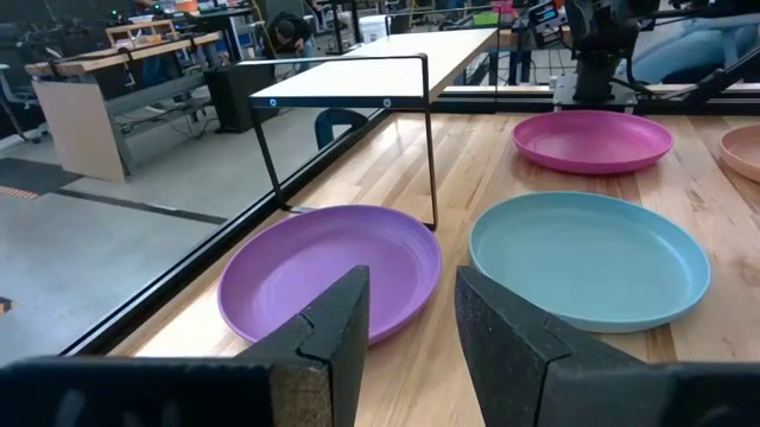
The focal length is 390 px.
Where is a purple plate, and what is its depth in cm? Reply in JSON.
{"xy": [283, 268], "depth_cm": 37.8}
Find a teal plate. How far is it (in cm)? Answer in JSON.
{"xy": [587, 254], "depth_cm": 34.9}
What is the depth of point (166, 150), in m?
3.322
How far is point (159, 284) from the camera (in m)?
0.364
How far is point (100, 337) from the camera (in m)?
0.313
